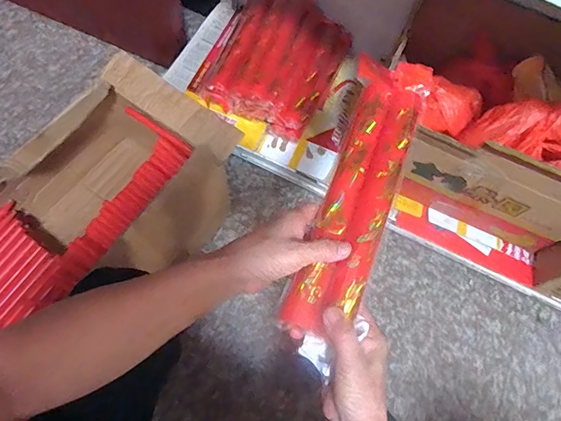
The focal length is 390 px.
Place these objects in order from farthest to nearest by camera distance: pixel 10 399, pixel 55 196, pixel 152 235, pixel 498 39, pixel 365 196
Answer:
pixel 55 196, pixel 498 39, pixel 152 235, pixel 365 196, pixel 10 399

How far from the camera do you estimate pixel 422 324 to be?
0.87m

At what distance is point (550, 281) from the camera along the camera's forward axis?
2.387 feet

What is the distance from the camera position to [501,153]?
58.5 centimetres

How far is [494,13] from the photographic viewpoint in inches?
27.72

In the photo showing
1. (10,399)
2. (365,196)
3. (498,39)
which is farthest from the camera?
(498,39)

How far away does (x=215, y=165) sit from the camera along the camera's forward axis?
67.8 centimetres

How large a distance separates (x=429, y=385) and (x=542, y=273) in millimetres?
317

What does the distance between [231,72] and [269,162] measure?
0.20 meters

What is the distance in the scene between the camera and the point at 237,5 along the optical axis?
3.087 feet

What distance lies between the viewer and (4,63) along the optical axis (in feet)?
3.44

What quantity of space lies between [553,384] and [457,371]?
20.6 cm

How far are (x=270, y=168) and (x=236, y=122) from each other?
0.425 feet

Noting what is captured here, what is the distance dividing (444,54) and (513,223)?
0.35 m

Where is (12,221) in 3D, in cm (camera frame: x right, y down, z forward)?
(-53.4, 2.2, 78.8)

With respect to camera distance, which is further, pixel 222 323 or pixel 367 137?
pixel 222 323

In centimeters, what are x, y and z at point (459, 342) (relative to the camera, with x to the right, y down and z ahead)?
(38.8, 28.5, 85.4)

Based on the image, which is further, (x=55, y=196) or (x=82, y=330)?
(x=55, y=196)

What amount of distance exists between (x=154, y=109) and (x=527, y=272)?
791 millimetres

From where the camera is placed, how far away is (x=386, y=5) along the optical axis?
1.08 m

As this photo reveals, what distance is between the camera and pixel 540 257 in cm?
76.9

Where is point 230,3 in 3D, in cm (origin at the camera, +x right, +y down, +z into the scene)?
(-11.7, -48.6, 93.0)

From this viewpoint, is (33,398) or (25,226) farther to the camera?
(25,226)
